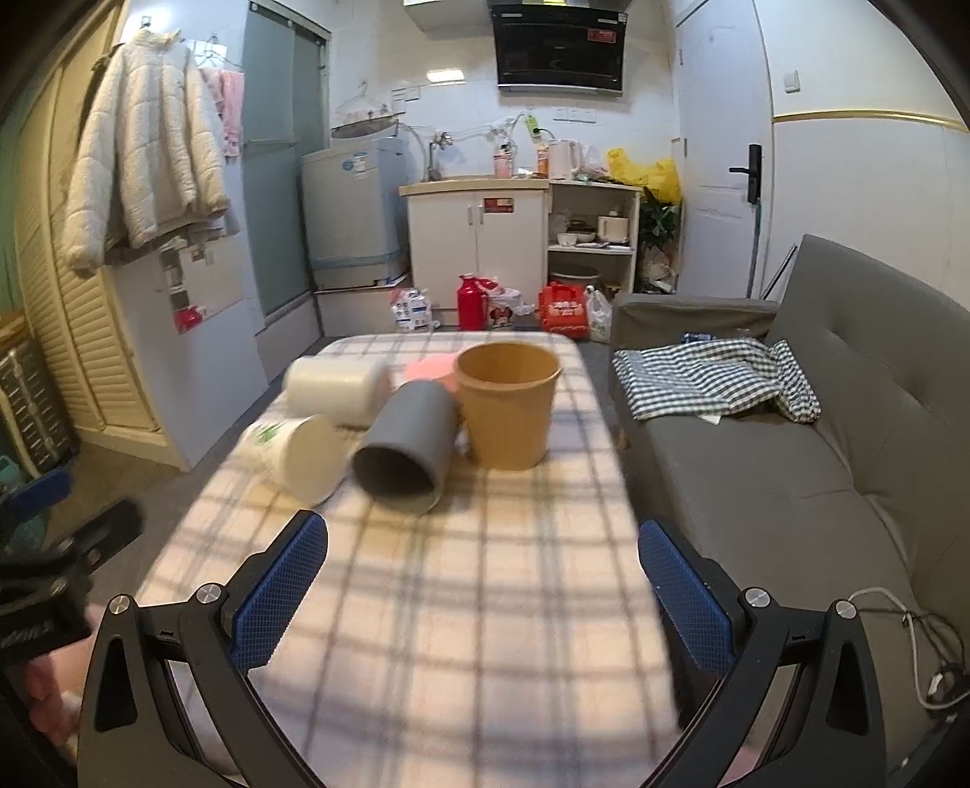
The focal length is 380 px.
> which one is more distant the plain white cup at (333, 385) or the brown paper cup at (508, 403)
plain white cup
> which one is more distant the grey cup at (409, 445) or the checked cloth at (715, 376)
checked cloth
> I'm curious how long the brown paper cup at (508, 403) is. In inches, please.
4.4
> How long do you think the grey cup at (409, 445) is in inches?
4.3
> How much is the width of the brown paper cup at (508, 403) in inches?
3.0
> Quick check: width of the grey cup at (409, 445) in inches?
2.6
